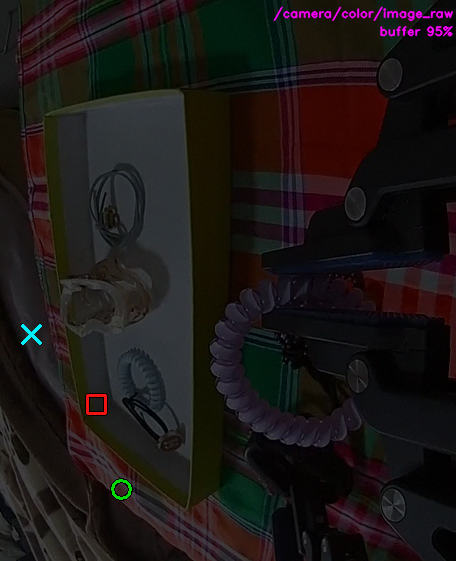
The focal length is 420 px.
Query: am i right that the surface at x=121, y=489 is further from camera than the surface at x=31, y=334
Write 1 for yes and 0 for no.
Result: 0
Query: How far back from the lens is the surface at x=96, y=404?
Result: 36.6 cm.
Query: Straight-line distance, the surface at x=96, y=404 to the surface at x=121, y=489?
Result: 13.7 cm.
